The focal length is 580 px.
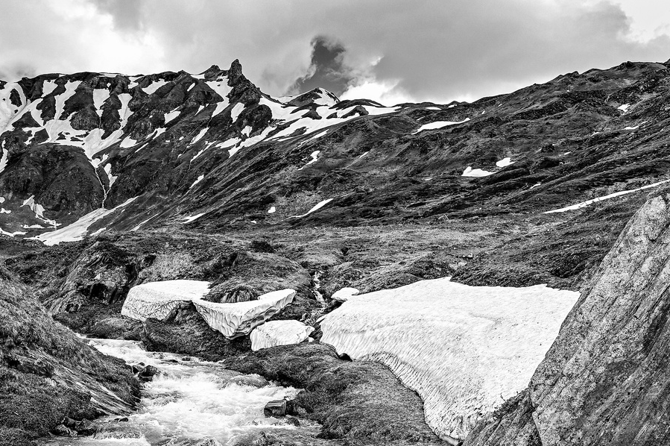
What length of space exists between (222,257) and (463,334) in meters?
35.7

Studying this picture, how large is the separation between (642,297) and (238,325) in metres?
32.7

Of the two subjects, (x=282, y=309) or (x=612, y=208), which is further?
(x=612, y=208)

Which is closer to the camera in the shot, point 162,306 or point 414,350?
point 414,350

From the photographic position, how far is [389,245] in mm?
67162

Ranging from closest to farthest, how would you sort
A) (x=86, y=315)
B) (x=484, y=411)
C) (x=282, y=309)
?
(x=484, y=411) < (x=282, y=309) < (x=86, y=315)

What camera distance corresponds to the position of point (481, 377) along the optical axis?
74.3ft

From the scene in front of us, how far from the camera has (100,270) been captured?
5866 cm

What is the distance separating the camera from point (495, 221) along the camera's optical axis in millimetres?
79955

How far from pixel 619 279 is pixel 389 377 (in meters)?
18.6

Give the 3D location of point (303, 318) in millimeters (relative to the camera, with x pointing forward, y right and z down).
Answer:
(41667, -2376, 6971)

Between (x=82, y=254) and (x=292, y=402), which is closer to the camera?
(x=292, y=402)

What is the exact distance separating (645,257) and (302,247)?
5925 cm

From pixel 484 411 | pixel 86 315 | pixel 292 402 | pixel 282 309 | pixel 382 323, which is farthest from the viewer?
pixel 86 315

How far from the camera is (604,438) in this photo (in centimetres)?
943

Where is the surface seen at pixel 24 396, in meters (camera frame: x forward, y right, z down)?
(21.78, -12.36, 6.93)

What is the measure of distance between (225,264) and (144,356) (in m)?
20.5

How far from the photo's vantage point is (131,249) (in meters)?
62.1

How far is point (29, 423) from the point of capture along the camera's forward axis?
20.2 metres

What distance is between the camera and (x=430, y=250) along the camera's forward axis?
62.5 metres

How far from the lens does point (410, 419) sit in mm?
23115

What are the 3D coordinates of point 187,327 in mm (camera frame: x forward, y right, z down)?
(44085, -11567, 8162)

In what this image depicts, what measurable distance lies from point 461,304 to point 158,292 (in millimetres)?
27798
